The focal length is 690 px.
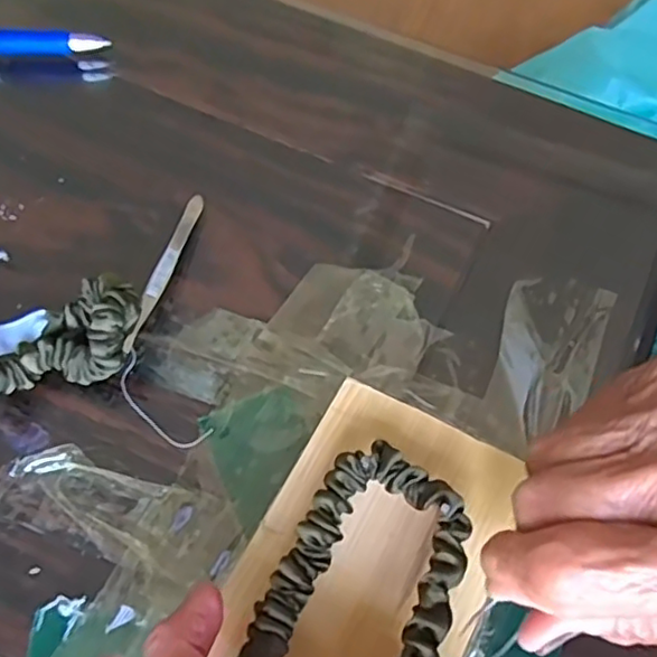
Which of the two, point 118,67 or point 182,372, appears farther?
point 118,67

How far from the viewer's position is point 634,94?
2.632 feet

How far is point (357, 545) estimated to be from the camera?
237 mm

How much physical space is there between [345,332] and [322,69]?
155 millimetres

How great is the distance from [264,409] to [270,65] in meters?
0.196

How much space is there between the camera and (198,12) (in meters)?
0.379

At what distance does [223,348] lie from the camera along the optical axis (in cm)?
28.4

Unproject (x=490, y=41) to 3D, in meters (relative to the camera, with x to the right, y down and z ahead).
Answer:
(0.335, -0.589, 1.441)

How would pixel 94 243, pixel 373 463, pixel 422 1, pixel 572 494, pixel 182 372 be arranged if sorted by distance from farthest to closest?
pixel 422 1
pixel 94 243
pixel 182 372
pixel 373 463
pixel 572 494

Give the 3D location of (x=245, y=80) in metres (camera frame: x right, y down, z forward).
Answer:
(-0.043, -0.129, 0.365)

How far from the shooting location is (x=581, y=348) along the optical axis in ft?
0.961

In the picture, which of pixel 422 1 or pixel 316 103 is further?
pixel 422 1

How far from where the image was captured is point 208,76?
36.5cm

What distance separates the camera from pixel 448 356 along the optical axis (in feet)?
0.951

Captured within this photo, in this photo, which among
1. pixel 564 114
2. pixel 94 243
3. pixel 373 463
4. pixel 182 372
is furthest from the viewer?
pixel 564 114

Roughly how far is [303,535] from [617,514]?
95 mm

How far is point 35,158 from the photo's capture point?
33.7cm

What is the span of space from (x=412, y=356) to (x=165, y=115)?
178 millimetres

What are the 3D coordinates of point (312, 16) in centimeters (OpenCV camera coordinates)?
(-0.8, -16.9, 38.2)

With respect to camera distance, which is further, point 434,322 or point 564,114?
point 564,114

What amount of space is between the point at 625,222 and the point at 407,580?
19.8 centimetres

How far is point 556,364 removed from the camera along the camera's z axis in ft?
0.944

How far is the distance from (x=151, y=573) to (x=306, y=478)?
6.5cm
